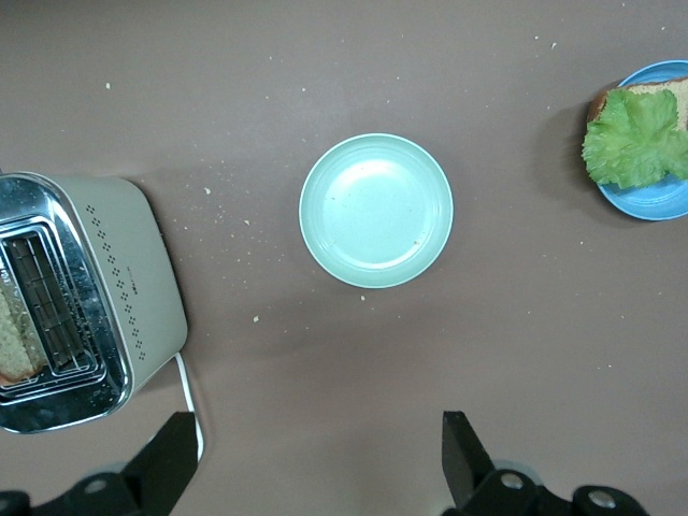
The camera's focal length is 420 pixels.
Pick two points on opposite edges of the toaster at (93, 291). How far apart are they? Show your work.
Physical span ≈ 24.9 cm
Opposite edges: (93, 177), (93, 419)
Apparent span = 419 - 177 = 242 px
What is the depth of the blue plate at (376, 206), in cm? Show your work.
Physical span ≈ 19.8 cm
Opposite edges: (376, 134), (376, 287)
Apparent span = 287 - 134 = 153 px
Depth = focal length * physical span / apparent span = 420 * 19.8 / 153 = 54.4 cm
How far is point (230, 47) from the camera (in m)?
0.520
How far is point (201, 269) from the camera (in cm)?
56.7
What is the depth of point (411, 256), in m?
0.563
